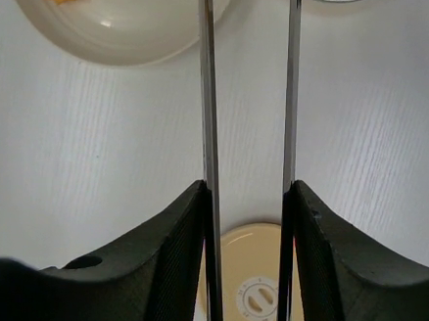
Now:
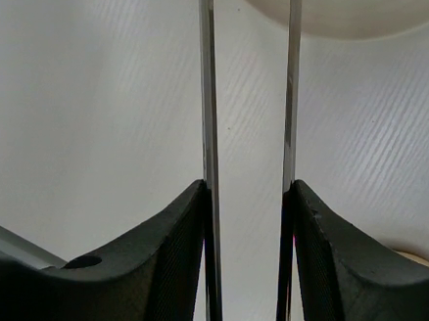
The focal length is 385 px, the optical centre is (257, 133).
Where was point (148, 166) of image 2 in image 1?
[39, 206]
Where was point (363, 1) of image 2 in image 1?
[161, 33]
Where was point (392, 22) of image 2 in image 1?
[181, 43]
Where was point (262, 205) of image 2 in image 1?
[137, 215]
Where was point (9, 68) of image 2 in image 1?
out of view
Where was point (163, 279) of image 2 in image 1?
on the gripper
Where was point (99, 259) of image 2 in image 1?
on the gripper
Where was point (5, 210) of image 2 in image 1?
out of view
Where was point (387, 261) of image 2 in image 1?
on the gripper
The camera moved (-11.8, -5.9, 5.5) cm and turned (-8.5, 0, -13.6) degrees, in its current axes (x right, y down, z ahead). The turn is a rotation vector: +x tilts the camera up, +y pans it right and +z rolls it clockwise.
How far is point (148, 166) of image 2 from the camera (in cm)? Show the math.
Match in image 1: (39, 206)
Lens distortion: small
With the camera's turn undone = (39, 206) rotated by (8.5, 0, 13.6) degrees = (36, 96)
Parallax in x = 36 - 148 = -112 px
Pixels from centre = 36 - 257 = -221 px
Depth = (focal length · move right - pixels from centre · move ahead) / parallax = (385 · (-11.8) - (-221) · 5.5) / (-112) = (-4543 - (-1215.5)) / (-112) = -3327.5 / (-112) = 29.7 cm
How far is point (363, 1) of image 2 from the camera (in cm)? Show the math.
Match in image 1: (161, 33)
Lens distortion: small
With the camera's turn undone = (161, 33) rotated by (8.5, 0, 13.6) degrees = (190, -52)
Parallax in x = 190 - 363 = -173 px
Pixels from centre = 190 - 257 = -67 px
Depth = (focal length · move right - pixels from centre · move ahead) / parallax = (385 · (-11.8) - (-67) · 5.5) / (-173) = (-4543 - (-368.5)) / (-173) = -4174.5 / (-173) = 24.1 cm
